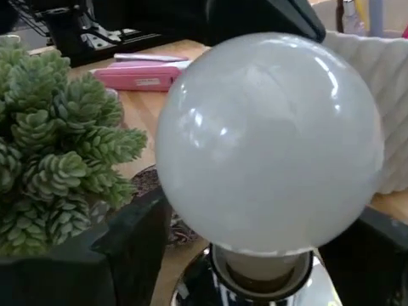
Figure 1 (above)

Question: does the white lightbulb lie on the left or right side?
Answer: Right.

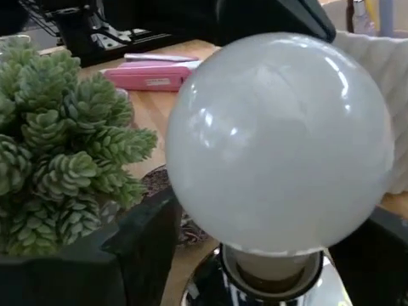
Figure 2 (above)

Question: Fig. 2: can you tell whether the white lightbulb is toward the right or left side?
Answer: Right.

